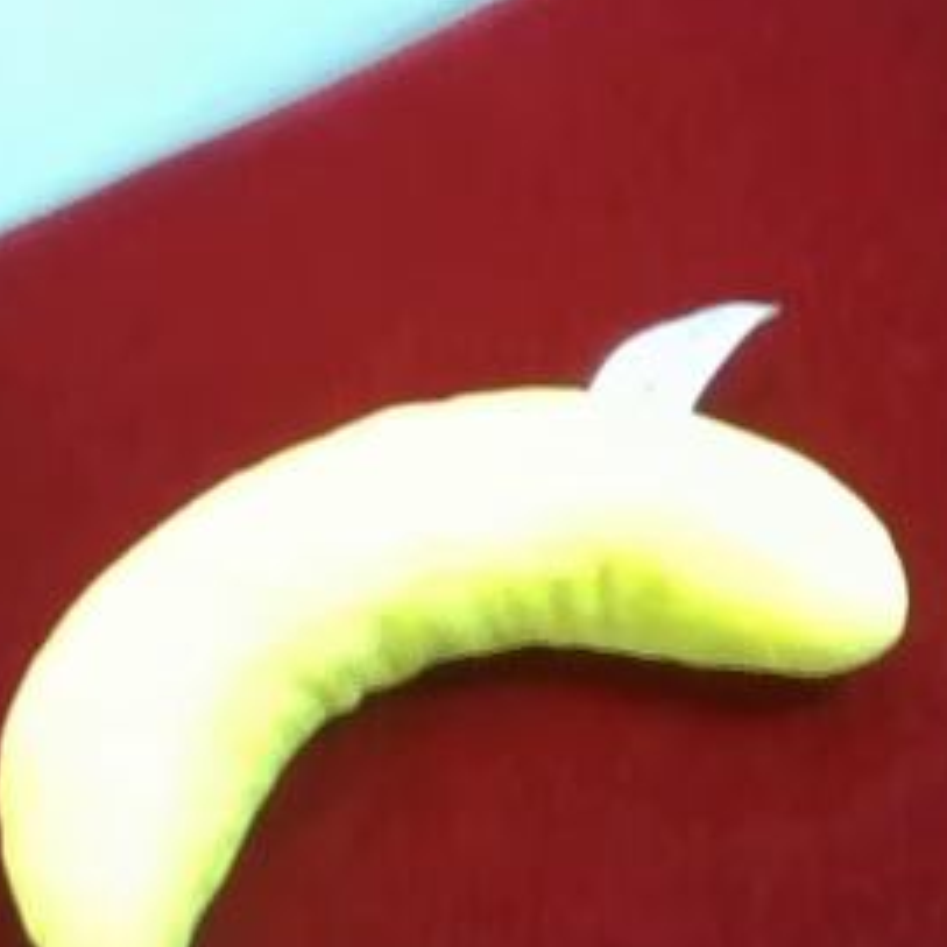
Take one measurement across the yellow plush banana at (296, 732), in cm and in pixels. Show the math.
Physical size ~ 15.4 cm
Edges: (17, 913), (758, 436)
Apparent size = sqrt((758 - 17)**2 + (913 - 436)**2) = 881 px
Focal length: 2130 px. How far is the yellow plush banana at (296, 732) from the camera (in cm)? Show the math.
Distance from the camera = focal length * physical size / apparent size = 2130 * 15.4 / 881 = 37.2 cm
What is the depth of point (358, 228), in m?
0.481
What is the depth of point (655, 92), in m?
0.474
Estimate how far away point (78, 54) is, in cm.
50.0
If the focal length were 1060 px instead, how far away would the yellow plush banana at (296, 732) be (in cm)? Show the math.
Distance from the camera = focal length * physical size / apparent size = 1060 * 15.4 / 881 = 18.5 cm
